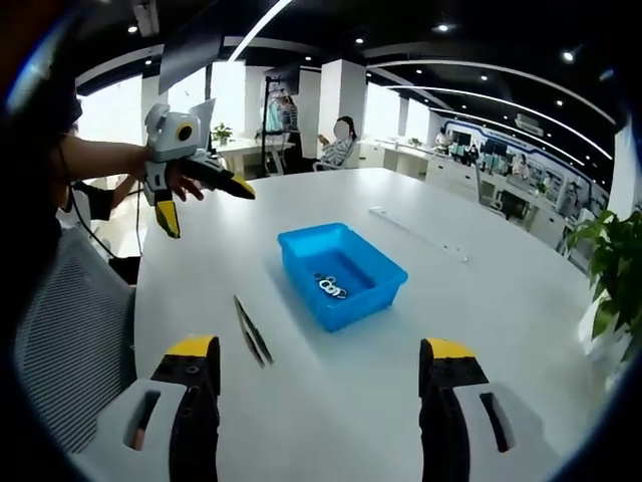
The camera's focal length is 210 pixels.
Depth to the spot at (387, 156), please. Reply in plain English.
=> Looks like 9.6 feet.
the depth at the tweezers seen at (252, 329)? Reply in plain English.
=> 0.8 feet, roughly.
The spot at (405, 345) is less than 0.3 feet from camera, true?
=> No
For the log: distance between the spot at (469, 118) and the spot at (386, 145)? Reply in plain English.
=> 12.5 feet or so.
